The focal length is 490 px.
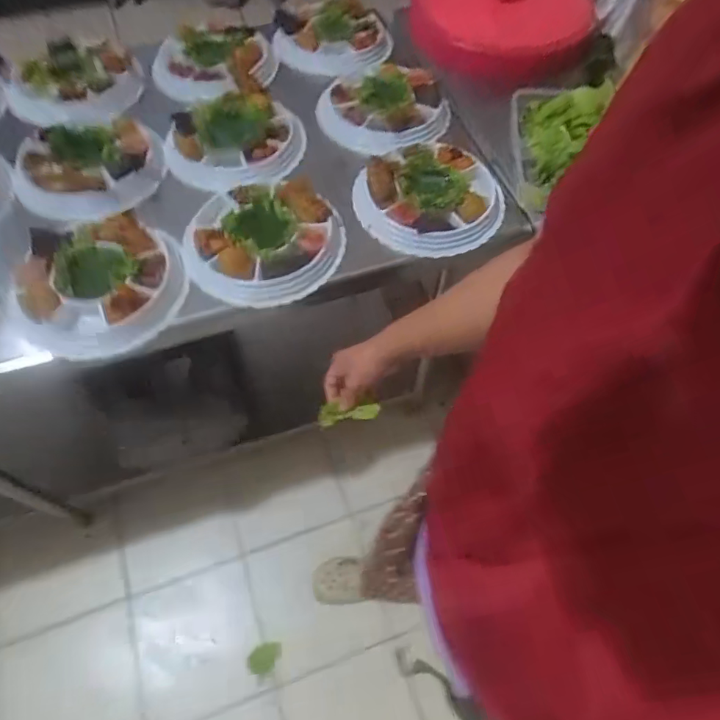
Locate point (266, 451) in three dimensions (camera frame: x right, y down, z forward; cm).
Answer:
(-23.8, 23.2, 125.0)

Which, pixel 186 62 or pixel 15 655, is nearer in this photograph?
pixel 186 62

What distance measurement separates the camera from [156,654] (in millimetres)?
1176

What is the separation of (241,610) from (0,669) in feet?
1.780

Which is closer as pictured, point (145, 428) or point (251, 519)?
point (145, 428)

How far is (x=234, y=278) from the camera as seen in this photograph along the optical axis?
0.671 m

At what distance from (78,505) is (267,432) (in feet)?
1.523

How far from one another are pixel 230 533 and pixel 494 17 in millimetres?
1475

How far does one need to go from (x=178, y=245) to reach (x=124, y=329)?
15.0cm

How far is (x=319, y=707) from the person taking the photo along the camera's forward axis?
1.126m

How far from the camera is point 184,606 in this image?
1225 millimetres

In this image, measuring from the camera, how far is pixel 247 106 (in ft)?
2.879

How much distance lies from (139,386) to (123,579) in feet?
1.871

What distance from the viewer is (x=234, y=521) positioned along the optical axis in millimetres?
1307

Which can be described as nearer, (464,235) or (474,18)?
(464,235)

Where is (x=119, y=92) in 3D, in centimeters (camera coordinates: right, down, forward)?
(-45.3, -50.3, 92.7)

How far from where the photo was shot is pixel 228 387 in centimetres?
109.0

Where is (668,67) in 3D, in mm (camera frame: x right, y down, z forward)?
(120, -114, 192)

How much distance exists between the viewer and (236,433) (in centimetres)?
118.2

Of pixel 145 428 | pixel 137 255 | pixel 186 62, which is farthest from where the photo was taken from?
pixel 145 428

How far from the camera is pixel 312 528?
132.6cm

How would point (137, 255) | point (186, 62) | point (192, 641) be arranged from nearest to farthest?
point (137, 255) < point (186, 62) < point (192, 641)

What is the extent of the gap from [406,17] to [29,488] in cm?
126.8
